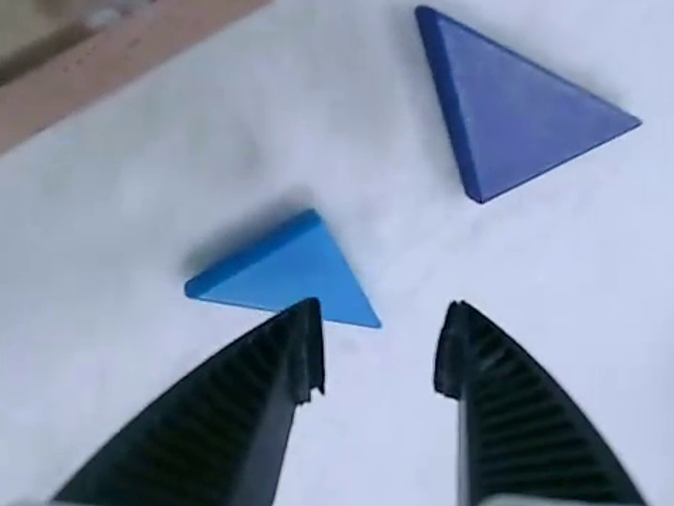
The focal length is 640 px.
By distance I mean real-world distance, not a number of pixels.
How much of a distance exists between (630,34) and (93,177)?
5.78 inches

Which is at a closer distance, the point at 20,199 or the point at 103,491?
the point at 103,491

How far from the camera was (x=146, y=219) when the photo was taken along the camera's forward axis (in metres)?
0.142

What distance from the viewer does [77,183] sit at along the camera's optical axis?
0.134 meters

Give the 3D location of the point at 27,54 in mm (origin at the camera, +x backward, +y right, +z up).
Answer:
(-121, -58, 37)

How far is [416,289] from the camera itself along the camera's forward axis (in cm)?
17.8

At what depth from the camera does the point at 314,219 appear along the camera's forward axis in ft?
0.511

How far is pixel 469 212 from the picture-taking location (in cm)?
17.7

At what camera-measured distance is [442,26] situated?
14.7cm

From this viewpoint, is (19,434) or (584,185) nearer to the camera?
(19,434)

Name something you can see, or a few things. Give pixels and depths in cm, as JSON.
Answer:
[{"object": "light blue triangle", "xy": [286, 274], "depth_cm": 15.6}]

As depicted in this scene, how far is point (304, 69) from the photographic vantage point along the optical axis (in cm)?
14.5

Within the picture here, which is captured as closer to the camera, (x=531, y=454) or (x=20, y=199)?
(x=531, y=454)

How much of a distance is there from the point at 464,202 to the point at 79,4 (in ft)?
0.344

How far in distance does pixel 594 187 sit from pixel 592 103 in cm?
3.0

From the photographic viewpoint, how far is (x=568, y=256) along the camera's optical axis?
0.197 metres

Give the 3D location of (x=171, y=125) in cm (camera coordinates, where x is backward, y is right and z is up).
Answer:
(-13.7, -3.5, 2.7)

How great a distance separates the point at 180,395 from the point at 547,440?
0.186 ft
